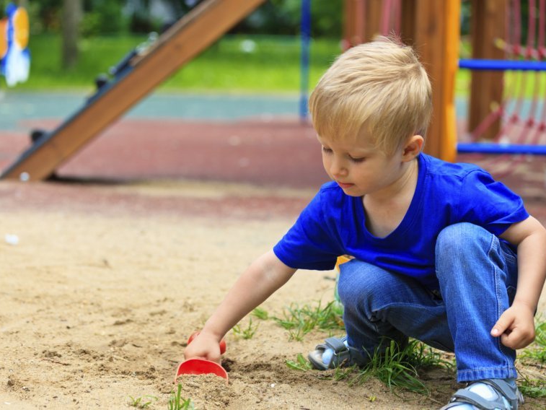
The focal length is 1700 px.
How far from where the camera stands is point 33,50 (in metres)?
42.0

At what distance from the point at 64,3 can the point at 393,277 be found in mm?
33028

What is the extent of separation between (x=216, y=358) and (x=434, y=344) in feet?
1.79

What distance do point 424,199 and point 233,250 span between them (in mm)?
3591

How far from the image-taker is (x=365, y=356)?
4496 mm

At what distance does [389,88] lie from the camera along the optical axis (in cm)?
370

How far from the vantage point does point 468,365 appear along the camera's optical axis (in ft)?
12.2

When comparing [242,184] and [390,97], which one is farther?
[242,184]

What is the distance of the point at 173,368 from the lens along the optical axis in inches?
181

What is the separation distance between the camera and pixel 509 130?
19.8m

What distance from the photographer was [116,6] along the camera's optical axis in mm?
56256

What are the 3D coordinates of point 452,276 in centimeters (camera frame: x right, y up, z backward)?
(40, -16, -378)

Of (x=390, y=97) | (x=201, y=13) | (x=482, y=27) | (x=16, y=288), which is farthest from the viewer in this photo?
(x=482, y=27)

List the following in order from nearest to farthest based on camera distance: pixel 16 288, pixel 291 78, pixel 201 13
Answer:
1. pixel 16 288
2. pixel 201 13
3. pixel 291 78

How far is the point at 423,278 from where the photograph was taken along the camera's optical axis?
407 centimetres

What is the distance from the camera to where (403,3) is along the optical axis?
13.9 m

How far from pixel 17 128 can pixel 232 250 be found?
12.8 m

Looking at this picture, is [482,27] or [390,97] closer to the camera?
[390,97]

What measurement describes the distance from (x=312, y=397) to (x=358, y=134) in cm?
76

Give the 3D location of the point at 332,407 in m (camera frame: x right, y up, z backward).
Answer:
(0.14, -0.47, -3.95)

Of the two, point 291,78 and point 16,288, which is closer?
point 16,288

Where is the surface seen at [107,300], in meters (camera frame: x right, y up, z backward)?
(-0.57, -0.33, -5.82)

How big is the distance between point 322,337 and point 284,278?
37.8 inches
